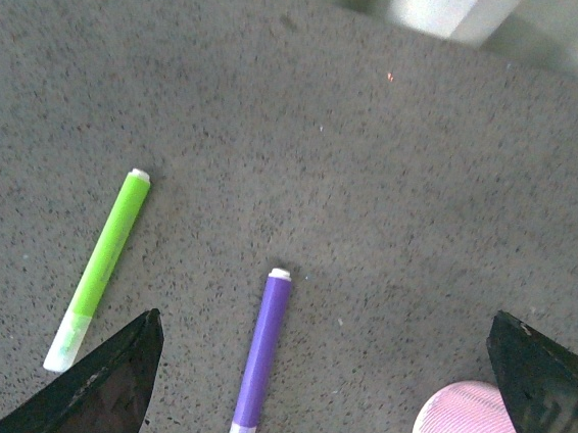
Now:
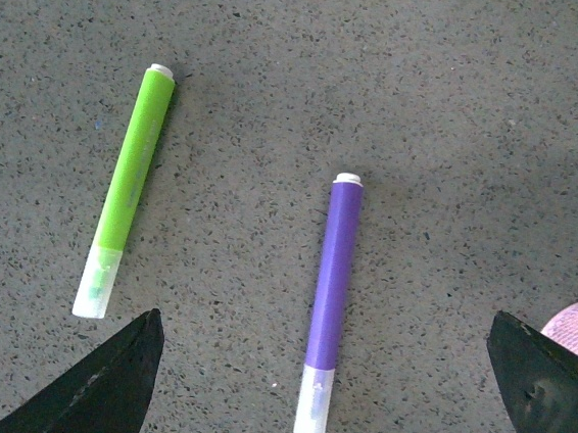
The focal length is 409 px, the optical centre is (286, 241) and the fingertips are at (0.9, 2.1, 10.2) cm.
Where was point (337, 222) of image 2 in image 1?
[269, 305]
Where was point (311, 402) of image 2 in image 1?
out of view
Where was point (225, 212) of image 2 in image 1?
[180, 291]
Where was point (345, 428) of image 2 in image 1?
out of view
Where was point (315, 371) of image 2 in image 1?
[239, 428]
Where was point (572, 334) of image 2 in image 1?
[446, 409]
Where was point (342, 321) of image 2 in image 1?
[267, 386]
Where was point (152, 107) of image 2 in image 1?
[131, 201]
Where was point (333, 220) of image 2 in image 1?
[266, 303]
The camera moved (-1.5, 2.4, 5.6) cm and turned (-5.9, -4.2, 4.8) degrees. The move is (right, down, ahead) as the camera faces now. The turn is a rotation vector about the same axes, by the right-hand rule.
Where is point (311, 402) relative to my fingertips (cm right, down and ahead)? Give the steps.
Match in image 1: out of view, so can't triangulate
Estimated depth ≈ 19.1 cm
Right of the camera = (x - centre x) * depth / focal length = (311 - 286) * 19.1 / 409 = 1.2 cm
Down from the camera = (y - centre y) * depth / focal length = (402 - 241) * 19.1 / 409 = 7.5 cm
Offset = (right, down, depth) - fingertips = (1.2, 7.5, 19.1) - (0.9, 2.1, 10.2) = (0.3, 5.4, 8.9) cm
Between the fingers? no
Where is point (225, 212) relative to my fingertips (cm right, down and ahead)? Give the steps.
Match in image 1: (180, 291)
Lens distortion: small
With the camera's turn undone = (180, 291) rotated by (5.9, 4.2, -4.8) degrees = (215, 255)
Shift in y = 255 - 212 = 43 px
Pixels from centre = 255 - 241 = 14 px
Depth = (focal length * move down - pixels from centre * move ahead) / shift = (409 * 2.4 - 14 * 5.6) / 43 = (981.6 - 78.4) / 43 = 903.2 / 43 = 21.0 cm
Right of the camera = (x - centre x) * depth / focal length = (225 - 286) * 21.0 / 409 = -3.1 cm
Down from the camera = (y - centre y) * depth / focal length = (212 - 241) * 21.0 / 409 = -1.5 cm
Offset = (right, down, depth) - fingertips = (-3.1, -1.5, 21.0) - (0.9, 2.1, 10.2) = (-4.0, -3.6, 10.8) cm
Between the fingers? no
